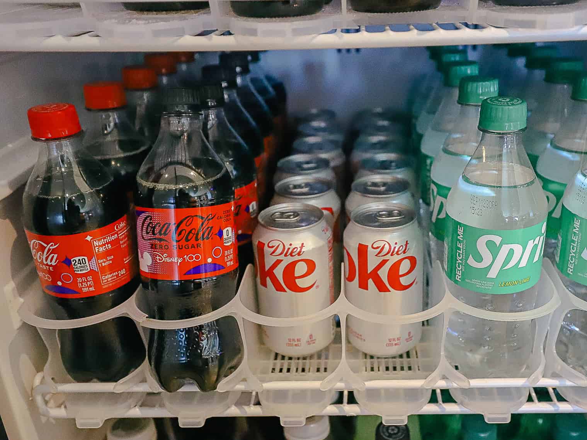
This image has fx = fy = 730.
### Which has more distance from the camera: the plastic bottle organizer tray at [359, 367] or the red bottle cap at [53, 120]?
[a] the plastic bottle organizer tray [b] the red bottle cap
[a]

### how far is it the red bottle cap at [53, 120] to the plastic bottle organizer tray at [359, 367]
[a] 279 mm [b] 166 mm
[a]

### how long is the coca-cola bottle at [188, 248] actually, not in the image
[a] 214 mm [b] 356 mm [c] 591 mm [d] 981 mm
[a]

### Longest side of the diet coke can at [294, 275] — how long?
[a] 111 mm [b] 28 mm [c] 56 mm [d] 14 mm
[a]

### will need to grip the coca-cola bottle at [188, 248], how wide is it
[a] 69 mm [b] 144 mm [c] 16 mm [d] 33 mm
[a]

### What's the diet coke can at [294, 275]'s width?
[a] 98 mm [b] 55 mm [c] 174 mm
[b]

